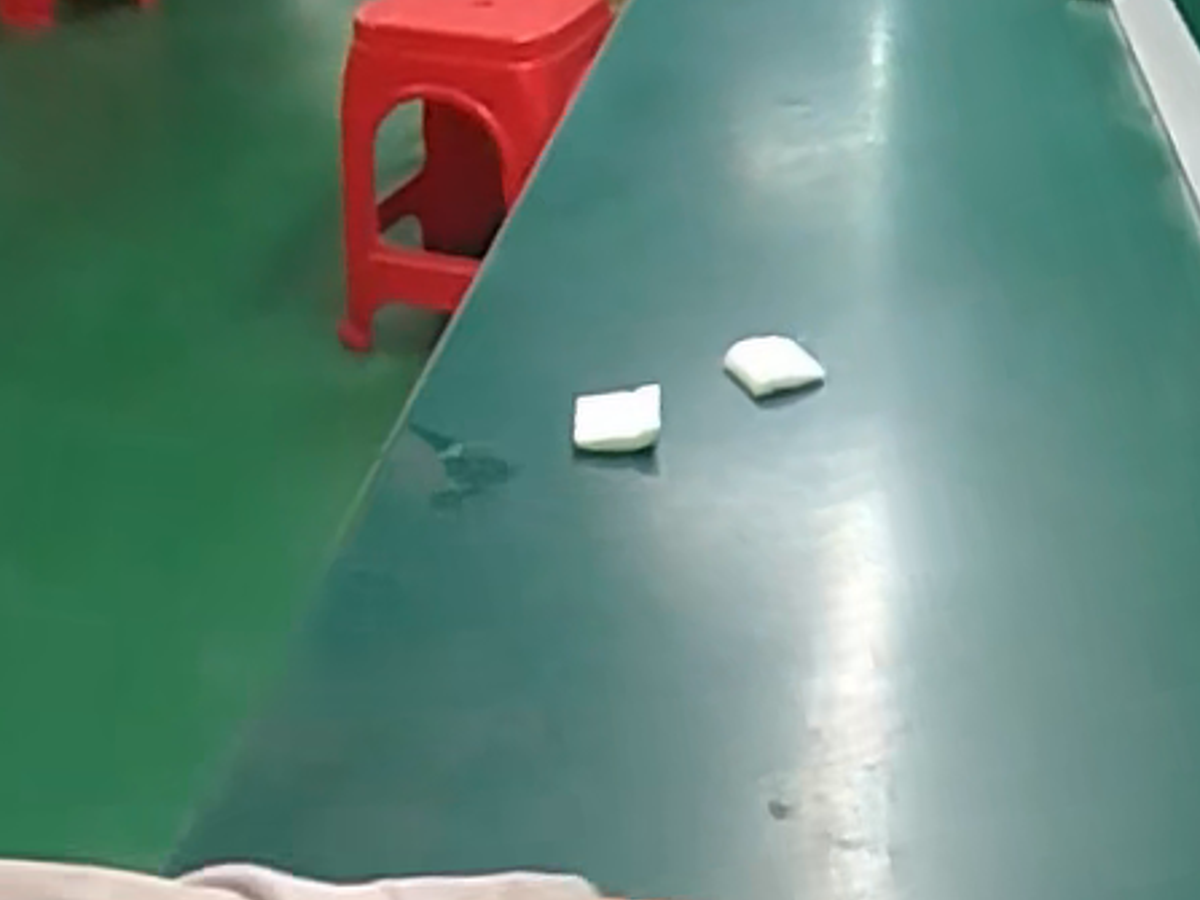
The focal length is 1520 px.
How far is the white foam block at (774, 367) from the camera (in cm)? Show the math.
Edges: (728, 375), (814, 355)
Actual span ~ 4.0 cm
Apparent span = sqrt((814 - 728)**2 + (375 - 355)**2) = 88 px
Distance = focal length * actual span / apparent span = 1520 * 4.0 / 88 = 69.1 cm
